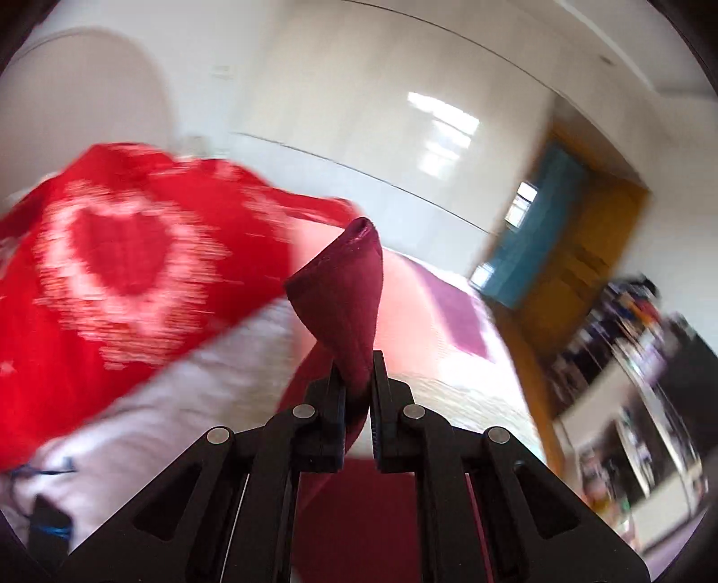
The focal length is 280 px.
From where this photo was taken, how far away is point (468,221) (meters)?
1.916m
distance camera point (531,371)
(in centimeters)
200.7cm
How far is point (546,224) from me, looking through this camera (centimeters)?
261.4cm
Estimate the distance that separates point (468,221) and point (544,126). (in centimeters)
111.1cm
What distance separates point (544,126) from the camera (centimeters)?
152.6cm
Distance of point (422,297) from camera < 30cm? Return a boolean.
false
